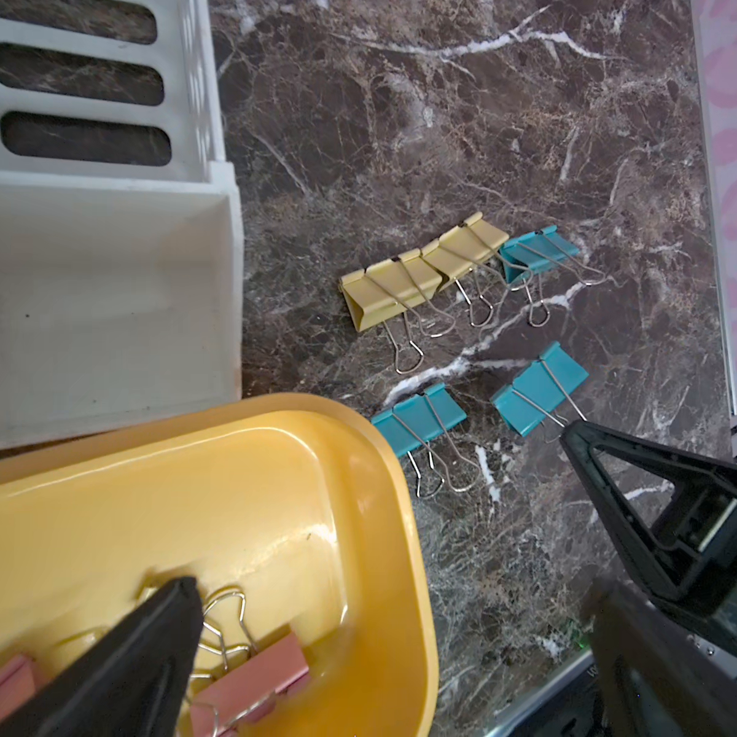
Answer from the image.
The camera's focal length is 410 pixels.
How far am I from the corner teal clip at (x=420, y=414), measured at the fingertips? No need to be exact.
15 centimetres
